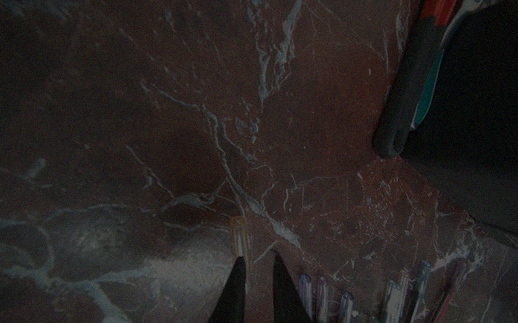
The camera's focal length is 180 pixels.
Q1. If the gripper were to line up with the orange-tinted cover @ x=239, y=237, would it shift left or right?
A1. Confirmed: left.

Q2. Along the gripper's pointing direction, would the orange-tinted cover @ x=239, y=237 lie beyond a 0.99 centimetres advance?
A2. Yes

